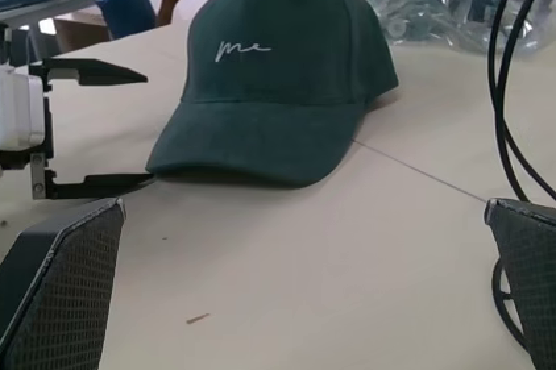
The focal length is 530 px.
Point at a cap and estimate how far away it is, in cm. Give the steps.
Pixel: (290, 57)
Edge pixels: (189, 58), (365, 113)
Size in the image = sqrt((365 - 189)**2 + (113 - 58)**2) = 184 px
Physical size ~ 16.4 cm
Depth = focal length * physical size / size in the image = 530 * 16.4 / 184 = 47.2 cm
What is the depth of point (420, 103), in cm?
48.1
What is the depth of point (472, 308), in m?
0.257
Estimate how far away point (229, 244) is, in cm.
33.1
